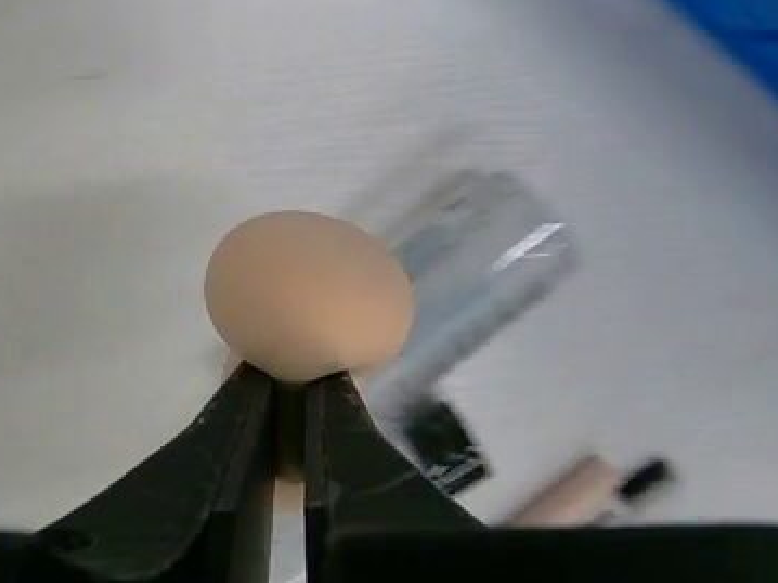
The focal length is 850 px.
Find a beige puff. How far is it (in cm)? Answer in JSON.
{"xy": [308, 300], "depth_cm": 13.8}
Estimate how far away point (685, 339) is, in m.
0.326
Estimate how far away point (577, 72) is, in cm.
28.2
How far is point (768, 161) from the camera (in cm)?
30.9
